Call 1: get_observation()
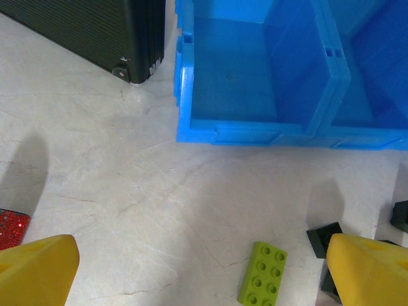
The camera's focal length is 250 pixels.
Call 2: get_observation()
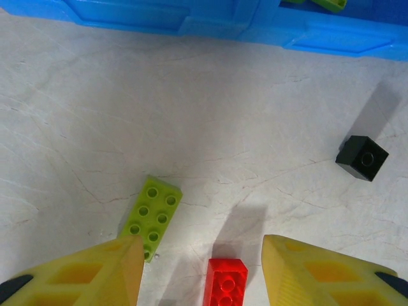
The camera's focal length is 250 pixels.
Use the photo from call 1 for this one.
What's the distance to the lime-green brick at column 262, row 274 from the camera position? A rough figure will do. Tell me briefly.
Roughly 25cm.
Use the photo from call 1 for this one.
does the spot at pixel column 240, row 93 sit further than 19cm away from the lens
Yes
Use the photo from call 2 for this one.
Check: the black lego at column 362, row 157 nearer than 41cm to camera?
Yes
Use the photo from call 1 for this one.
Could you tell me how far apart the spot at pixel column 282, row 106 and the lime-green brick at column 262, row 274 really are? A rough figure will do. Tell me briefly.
About 20cm, straight-line.
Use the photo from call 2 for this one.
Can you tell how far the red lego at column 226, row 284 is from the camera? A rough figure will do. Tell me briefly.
Roughly 22cm.
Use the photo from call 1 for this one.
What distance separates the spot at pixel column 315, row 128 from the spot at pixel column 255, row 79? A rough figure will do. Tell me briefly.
Just about 13cm.
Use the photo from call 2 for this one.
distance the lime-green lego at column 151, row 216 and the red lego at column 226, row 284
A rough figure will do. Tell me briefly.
Approximately 9cm.
